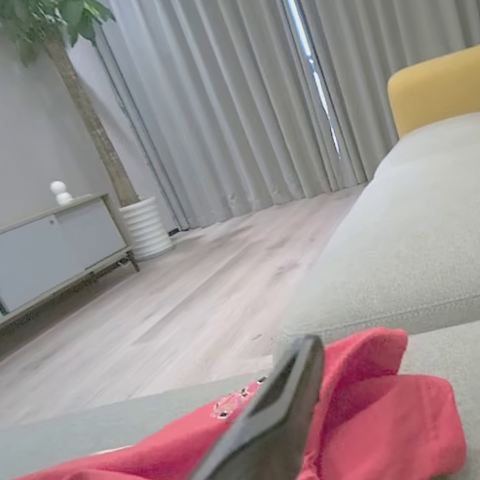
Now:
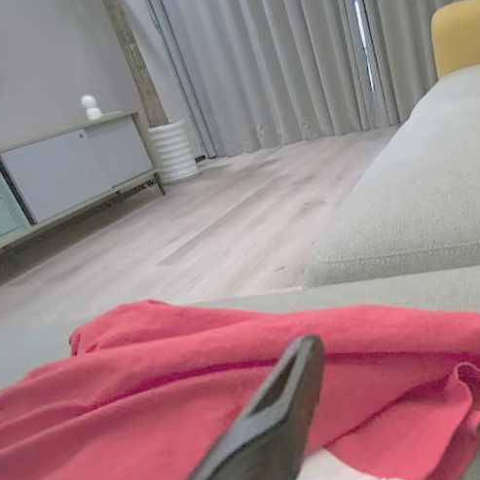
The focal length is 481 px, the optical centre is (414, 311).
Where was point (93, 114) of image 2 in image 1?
[64, 199]
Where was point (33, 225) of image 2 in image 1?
[5, 314]
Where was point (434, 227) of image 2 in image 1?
[396, 291]
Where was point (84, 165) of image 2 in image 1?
[55, 249]
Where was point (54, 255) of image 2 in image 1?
[27, 343]
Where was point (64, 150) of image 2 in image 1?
[35, 237]
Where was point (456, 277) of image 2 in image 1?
[414, 347]
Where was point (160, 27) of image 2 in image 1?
[127, 111]
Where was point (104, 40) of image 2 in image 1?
[72, 127]
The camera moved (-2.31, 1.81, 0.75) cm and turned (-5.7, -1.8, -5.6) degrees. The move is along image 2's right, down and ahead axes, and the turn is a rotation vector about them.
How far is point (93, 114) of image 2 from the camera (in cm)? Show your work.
Same point in image 1: (64, 199)
Lens distortion: too large to triangulate
Depth by eye ≈ 262.7 cm
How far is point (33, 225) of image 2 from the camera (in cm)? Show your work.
Same point in image 1: (5, 314)
Lens distortion: too large to triangulate
Depth by eye ≈ 204.4 cm
